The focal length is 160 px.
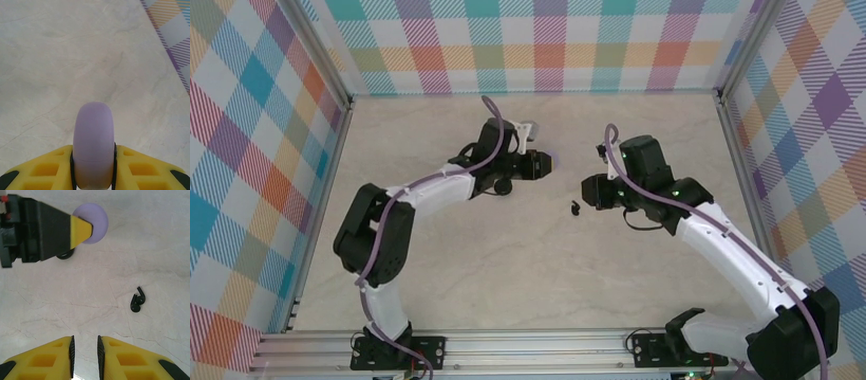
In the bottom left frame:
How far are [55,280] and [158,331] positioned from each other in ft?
0.768

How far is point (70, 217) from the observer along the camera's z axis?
15.7 cm

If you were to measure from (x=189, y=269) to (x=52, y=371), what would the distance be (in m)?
0.283

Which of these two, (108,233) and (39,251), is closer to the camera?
(39,251)

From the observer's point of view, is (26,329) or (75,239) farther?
(26,329)

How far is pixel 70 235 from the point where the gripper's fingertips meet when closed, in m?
0.117

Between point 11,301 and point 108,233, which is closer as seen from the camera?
point 108,233

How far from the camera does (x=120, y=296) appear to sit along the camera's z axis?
11.72 inches

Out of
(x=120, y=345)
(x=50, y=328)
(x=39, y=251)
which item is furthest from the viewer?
(x=50, y=328)

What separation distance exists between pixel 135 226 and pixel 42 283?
24.4cm

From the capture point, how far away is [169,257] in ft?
0.941

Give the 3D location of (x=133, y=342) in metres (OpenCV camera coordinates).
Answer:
(0.066, 0.098, 0.270)

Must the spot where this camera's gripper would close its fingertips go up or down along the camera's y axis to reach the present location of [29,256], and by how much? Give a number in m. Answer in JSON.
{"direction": "up", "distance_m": 0.064}

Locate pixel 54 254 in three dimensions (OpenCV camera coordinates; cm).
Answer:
(-4.4, -3.3, 16.6)

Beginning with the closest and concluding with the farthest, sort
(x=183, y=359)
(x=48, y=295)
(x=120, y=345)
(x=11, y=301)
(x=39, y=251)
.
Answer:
(x=120, y=345) → (x=39, y=251) → (x=183, y=359) → (x=48, y=295) → (x=11, y=301)

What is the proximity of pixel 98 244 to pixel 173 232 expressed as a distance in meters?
0.145

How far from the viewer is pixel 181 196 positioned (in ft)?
1.012

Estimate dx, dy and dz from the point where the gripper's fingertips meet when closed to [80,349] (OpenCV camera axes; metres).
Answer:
(-0.022, 0.088, 0.204)

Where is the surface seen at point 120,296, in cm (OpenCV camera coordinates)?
(4.8, 2.1, 29.8)

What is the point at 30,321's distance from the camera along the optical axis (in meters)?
0.351

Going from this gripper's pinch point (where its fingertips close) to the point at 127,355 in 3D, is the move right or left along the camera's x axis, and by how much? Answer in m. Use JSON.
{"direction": "right", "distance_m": 0.020}

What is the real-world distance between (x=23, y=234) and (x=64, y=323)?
22.0 cm

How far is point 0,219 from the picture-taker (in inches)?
5.12

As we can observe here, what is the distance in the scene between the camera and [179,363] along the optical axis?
0.796 feet

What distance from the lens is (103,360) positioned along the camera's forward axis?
0.071 m

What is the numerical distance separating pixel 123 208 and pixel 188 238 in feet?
0.478

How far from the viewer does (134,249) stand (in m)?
0.312
